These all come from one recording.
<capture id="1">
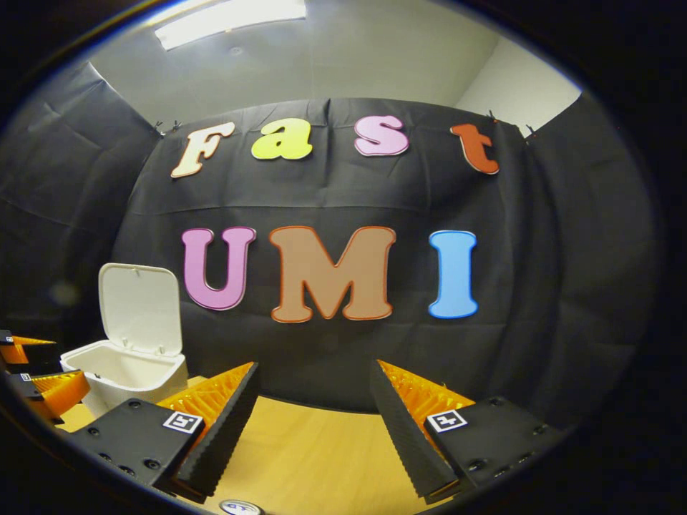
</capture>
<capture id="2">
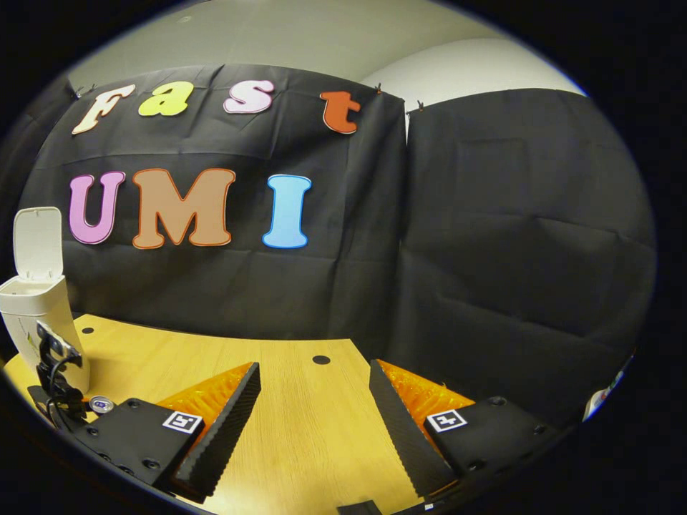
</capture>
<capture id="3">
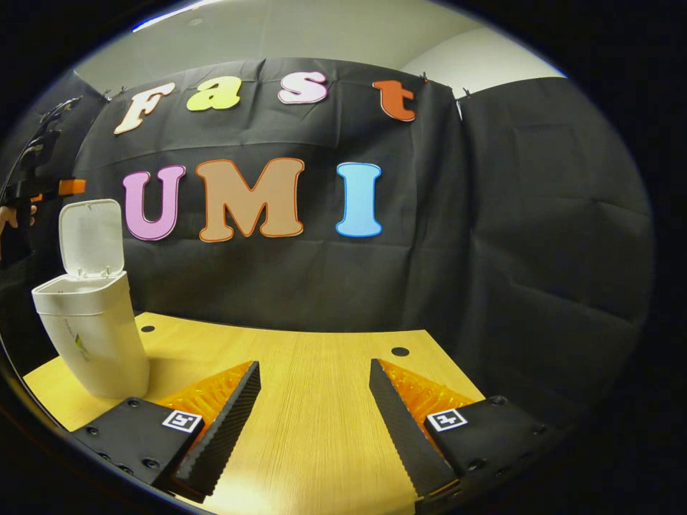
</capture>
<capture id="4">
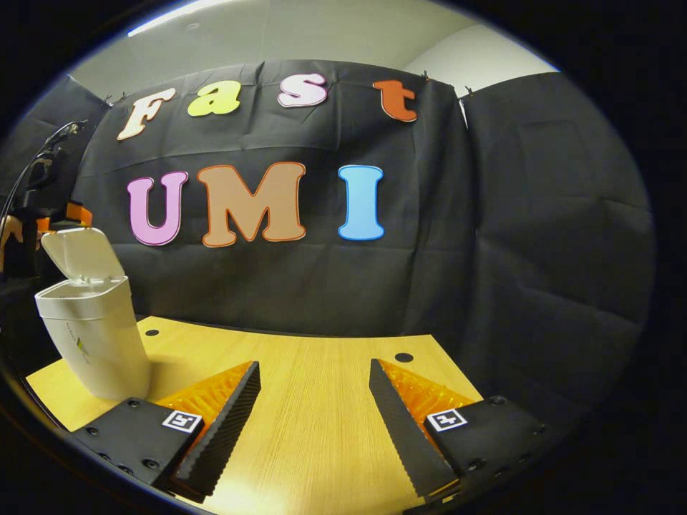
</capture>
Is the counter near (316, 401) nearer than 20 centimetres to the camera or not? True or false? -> false
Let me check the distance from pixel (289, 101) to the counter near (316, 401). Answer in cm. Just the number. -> 109
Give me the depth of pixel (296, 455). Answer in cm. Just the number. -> 24
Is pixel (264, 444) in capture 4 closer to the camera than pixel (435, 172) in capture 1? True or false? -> true
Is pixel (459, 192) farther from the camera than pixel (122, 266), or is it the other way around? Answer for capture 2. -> pixel (459, 192)
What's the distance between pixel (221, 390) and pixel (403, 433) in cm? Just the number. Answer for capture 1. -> 10
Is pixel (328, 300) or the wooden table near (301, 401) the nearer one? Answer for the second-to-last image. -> wooden table near (301, 401)
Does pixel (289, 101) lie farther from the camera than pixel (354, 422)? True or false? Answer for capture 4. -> true
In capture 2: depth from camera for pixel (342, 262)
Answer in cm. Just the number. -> 92
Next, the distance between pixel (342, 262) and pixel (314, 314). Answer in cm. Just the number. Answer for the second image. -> 25
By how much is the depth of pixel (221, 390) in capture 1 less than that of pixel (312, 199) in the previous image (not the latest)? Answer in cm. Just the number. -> 67
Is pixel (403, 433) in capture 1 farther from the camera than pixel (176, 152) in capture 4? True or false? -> false
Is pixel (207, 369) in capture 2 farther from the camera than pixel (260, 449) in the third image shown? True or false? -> true
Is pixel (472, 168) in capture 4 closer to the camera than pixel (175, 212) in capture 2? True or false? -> false
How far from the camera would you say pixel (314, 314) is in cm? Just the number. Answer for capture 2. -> 87
